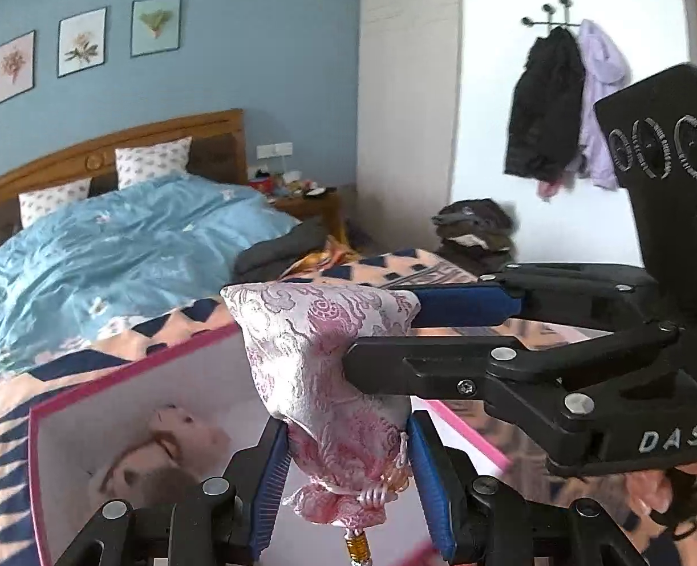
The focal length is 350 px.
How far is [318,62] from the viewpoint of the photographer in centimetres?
196.8

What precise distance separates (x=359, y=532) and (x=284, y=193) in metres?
2.103

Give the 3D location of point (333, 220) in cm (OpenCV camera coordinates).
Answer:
(-9.0, -39.0, 216.2)

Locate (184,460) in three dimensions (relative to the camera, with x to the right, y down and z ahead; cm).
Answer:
(-13.6, 14.1, 23.9)

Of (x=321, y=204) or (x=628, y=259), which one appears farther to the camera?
(x=321, y=204)

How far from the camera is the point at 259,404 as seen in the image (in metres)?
0.306

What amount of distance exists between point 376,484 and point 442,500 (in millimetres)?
41

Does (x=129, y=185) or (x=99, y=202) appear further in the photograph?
(x=129, y=185)

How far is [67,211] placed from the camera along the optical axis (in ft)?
3.978

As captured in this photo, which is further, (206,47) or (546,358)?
(206,47)

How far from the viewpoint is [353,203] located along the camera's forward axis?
2.572 meters

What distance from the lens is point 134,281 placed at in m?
0.753

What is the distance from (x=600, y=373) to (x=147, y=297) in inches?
31.72

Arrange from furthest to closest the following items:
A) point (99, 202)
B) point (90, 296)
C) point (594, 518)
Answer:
point (99, 202) → point (90, 296) → point (594, 518)

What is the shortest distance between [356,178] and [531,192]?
135.1cm

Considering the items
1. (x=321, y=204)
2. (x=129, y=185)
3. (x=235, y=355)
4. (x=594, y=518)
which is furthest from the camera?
(x=321, y=204)

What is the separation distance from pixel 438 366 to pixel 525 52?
174.0cm

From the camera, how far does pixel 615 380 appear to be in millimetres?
69

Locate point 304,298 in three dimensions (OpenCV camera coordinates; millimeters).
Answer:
(-14, 5, 111)

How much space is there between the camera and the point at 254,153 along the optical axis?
2032mm

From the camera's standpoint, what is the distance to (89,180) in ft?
4.636

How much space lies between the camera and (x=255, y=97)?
1874 millimetres

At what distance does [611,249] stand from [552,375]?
151.6 centimetres
